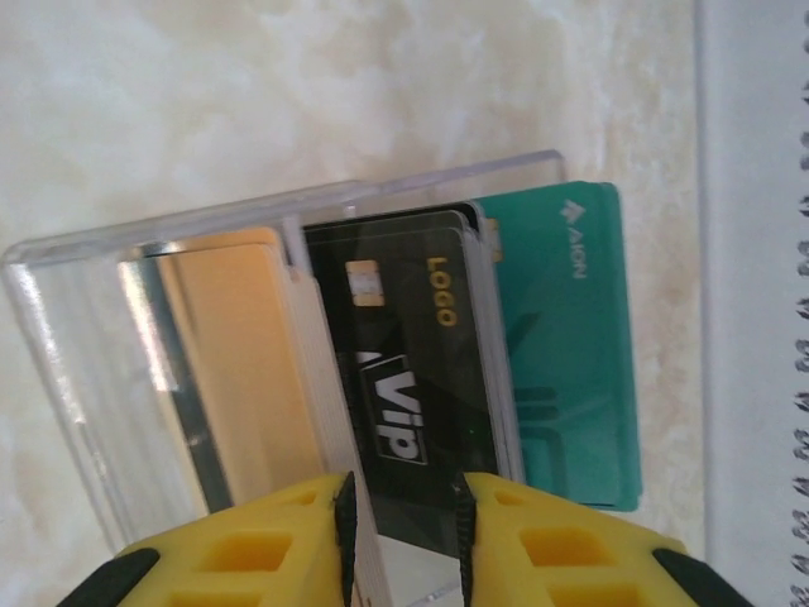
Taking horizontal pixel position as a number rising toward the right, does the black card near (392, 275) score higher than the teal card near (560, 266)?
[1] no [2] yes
[1]
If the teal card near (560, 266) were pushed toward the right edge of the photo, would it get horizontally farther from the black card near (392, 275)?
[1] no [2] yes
[2]
